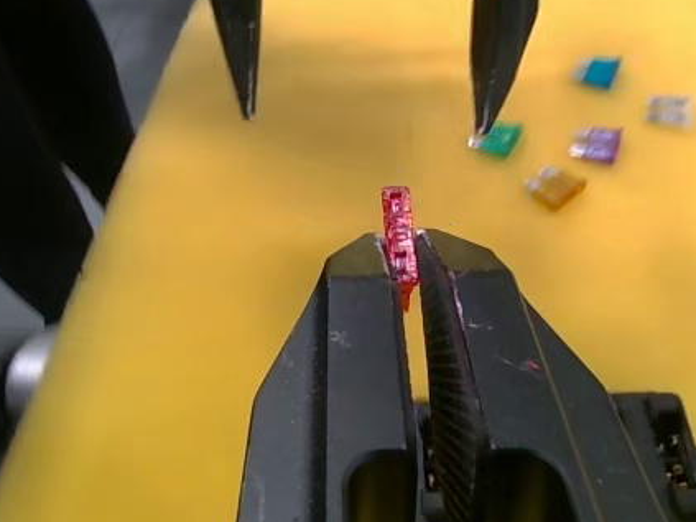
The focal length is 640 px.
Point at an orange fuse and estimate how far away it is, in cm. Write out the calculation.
Position in the image: (553, 185)
Edge pixels: (542, 168), (569, 202)
Span in the image = sqrt((569 - 542)^2 + (202 - 168)^2) = 43 px
Real span: about 1.8 cm
Depth = focal length * real span / span in the image = 640 * 1.8 / 43 = 26.8 cm
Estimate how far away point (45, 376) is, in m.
0.234
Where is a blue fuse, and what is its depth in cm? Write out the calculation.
Position in the image: (599, 71)
Edge pixels: (576, 73), (617, 73)
Span in the image = 617 - 576 = 41 px
Real span: about 1.8 cm
Depth = focal length * real span / span in the image = 640 * 1.8 / 41 = 28.1 cm
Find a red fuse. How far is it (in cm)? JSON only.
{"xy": [395, 219], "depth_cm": 10.4}
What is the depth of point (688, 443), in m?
0.163
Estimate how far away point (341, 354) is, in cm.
6.6
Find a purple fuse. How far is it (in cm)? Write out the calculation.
Position in the image: (596, 144)
Edge pixels: (571, 144), (619, 147)
Span in the image = sqrt((619 - 571)^2 + (147 - 144)^2) = 48 px
Real span: about 1.9 cm
Depth = focal length * real span / span in the image = 640 * 1.9 / 48 = 25.3 cm
